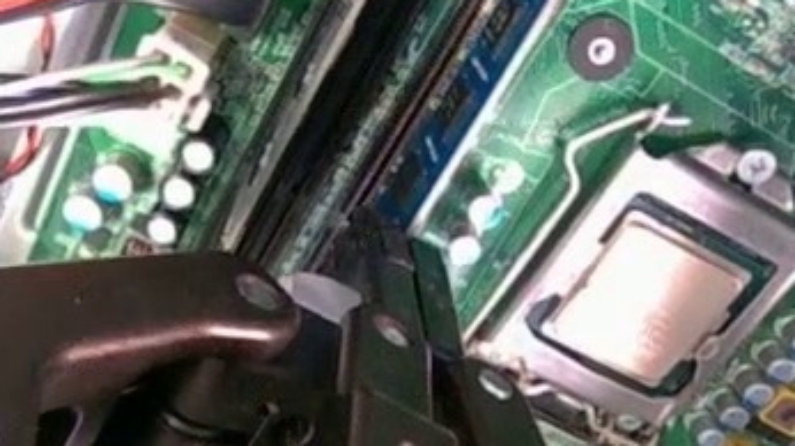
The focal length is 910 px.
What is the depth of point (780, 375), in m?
0.193
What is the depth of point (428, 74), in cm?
16.9
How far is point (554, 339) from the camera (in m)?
0.194
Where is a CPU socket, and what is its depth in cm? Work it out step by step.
Pixel: (667, 274)
Edge pixels: (559, 393), (739, 184)
Apparent span = sqrt((739 - 559)**2 + (393 - 184)**2) = 276 px
Real span ~ 5.7 cm
Distance = focal length * real span / apparent span = 910 * 5.7 / 276 = 18.8 cm
